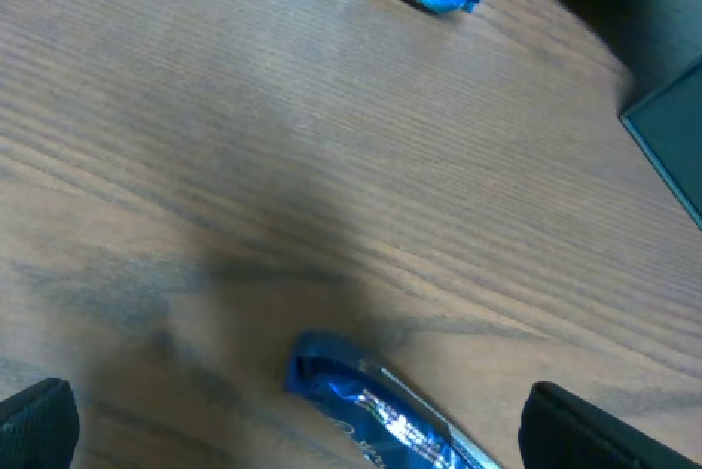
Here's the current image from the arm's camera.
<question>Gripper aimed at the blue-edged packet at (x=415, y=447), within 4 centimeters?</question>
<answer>No.</answer>
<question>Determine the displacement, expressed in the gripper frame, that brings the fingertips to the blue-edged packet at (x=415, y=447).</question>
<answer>4.6 centimeters right, 7.9 centimeters down and 5.7 centimeters forward.</answer>
